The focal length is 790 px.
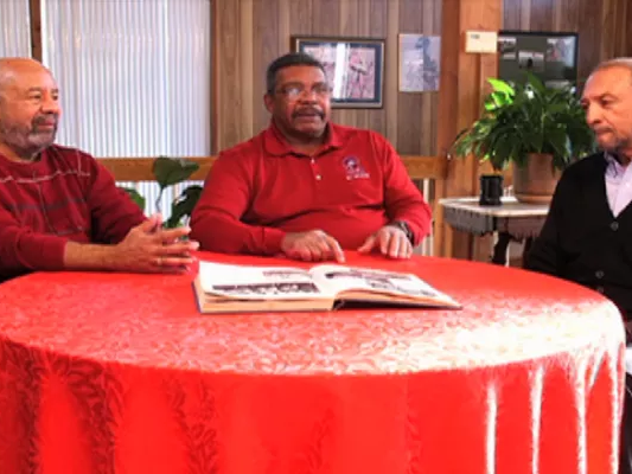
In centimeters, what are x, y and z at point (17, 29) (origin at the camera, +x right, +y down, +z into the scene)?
(-257, -179, 686)

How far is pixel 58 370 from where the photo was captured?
113 centimetres

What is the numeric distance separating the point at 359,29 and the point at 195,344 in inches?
269

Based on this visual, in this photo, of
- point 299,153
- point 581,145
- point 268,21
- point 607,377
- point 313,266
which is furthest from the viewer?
point 268,21

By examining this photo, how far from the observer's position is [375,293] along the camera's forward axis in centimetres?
140

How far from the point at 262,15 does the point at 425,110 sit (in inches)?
74.0

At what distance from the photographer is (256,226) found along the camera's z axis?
2.31 meters

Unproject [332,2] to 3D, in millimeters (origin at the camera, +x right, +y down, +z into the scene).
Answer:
(158, -2221, 7494)

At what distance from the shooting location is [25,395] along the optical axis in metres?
1.20

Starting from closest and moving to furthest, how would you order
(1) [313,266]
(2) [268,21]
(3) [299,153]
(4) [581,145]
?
(1) [313,266] → (3) [299,153] → (4) [581,145] → (2) [268,21]

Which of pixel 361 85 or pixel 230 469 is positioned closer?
pixel 230 469

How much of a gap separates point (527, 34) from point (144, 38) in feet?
12.3

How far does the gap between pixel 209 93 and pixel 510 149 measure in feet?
15.1

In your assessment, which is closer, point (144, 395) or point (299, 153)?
point (144, 395)

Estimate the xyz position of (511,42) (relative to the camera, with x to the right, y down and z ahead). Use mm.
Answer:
(1954, -1948, 7854)

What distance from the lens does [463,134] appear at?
3771 mm

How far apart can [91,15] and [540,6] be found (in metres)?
4.37

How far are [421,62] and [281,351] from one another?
7.04 m

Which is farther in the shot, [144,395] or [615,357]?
[615,357]

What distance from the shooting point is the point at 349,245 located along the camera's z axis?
239 cm

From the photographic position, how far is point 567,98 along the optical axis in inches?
132

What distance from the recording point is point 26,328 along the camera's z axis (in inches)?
50.2

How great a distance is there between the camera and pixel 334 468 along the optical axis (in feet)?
3.50
